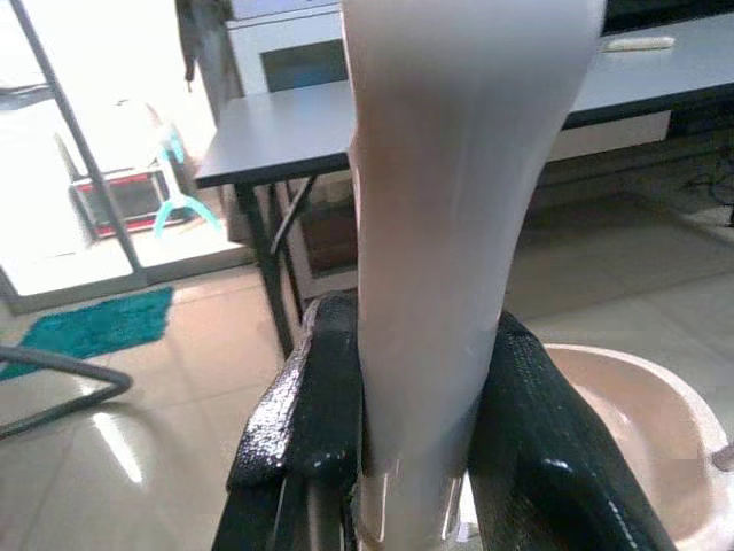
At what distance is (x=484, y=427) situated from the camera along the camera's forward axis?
0.071 meters

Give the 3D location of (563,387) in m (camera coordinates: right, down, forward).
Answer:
(0.028, 0.016, 0.067)

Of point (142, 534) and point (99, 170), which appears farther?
point (99, 170)

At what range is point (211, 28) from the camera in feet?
4.154

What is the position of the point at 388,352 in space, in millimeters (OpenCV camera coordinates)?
(2, 10, 62)

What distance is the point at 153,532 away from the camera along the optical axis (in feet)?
2.870

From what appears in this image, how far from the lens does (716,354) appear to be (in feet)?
3.351

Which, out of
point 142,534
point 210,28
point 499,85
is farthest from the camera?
point 210,28

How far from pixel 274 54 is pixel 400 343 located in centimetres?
113.2

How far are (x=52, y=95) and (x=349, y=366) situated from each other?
1636 mm

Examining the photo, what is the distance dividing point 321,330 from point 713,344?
1.250 m

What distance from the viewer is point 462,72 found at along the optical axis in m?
0.050

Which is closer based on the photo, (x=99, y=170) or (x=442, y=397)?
(x=442, y=397)

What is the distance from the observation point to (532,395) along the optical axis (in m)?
0.065

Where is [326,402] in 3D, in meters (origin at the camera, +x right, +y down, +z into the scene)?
(-0.005, 0.016, 0.060)

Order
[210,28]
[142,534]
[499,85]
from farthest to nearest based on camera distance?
1. [210,28]
2. [142,534]
3. [499,85]

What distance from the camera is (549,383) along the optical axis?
66 millimetres

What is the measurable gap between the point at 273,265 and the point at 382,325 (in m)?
0.687

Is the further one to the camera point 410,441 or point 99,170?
point 99,170

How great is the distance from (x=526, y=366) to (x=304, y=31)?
3.718 ft

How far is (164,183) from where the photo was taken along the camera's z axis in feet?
5.033

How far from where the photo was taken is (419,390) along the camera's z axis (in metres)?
0.064

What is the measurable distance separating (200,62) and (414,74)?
1.476m
